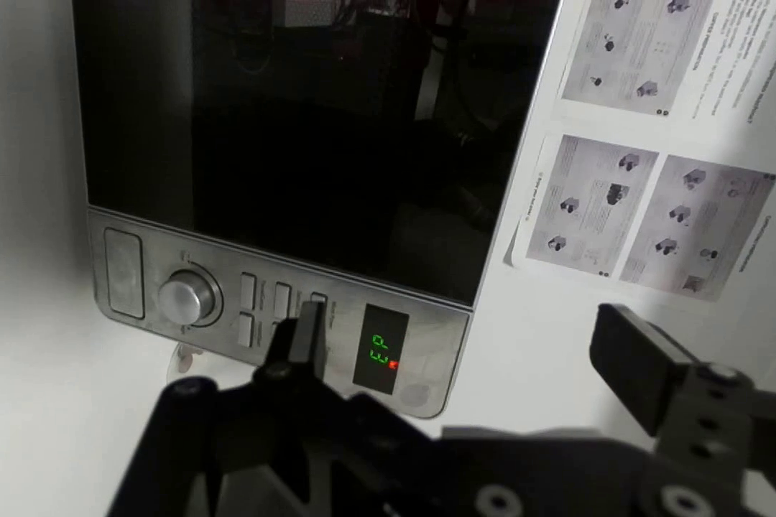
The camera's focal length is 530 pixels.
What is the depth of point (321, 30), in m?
0.246
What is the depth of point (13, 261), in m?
0.308
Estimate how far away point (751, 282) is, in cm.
64.5
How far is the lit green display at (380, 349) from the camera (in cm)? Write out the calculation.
Actual span ~ 2.4 cm
Endpoints: (359, 345), (401, 353)
Span in the image = sqrt((401 - 359)**2 + (353 - 345)**2) = 43 px
Distance = focal length * actual span / span in the image = 530 * 2.4 / 43 = 29.6 cm
